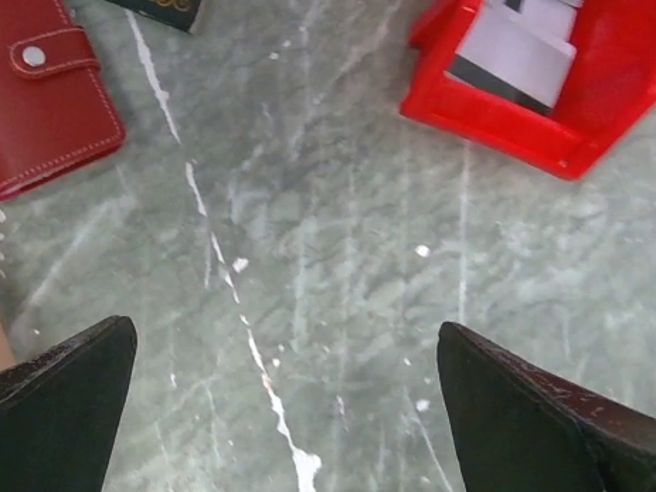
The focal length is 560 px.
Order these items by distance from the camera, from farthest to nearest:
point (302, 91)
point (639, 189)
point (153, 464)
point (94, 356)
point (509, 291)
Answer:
point (639, 189), point (509, 291), point (302, 91), point (153, 464), point (94, 356)

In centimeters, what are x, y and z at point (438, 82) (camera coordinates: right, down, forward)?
(5.7, -8.5, 29.8)

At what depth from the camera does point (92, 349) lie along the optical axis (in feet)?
0.37

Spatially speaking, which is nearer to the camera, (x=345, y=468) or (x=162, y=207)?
(x=162, y=207)

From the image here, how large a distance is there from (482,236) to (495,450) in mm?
267

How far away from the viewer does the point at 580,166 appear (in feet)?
1.09

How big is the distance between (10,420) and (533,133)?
305 millimetres

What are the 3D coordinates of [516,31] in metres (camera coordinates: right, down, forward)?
(0.115, -0.131, 0.352)

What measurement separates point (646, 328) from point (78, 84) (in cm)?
38.8

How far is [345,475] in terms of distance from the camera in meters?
0.33

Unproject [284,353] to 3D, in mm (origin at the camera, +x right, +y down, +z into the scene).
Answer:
(-26, 63, 320)

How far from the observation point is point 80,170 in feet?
0.95

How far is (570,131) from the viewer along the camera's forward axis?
323mm

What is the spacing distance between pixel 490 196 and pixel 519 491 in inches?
11.28

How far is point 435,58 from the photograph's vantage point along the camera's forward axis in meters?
0.29

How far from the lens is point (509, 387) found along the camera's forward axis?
0.318 ft

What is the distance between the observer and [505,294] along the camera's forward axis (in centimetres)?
36.1

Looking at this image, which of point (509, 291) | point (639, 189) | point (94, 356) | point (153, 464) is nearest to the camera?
point (94, 356)

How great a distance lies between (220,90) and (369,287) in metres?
0.14

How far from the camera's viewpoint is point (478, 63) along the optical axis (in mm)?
343

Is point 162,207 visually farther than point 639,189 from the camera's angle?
No

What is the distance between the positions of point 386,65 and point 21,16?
20.1cm

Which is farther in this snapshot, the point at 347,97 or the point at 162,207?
the point at 347,97
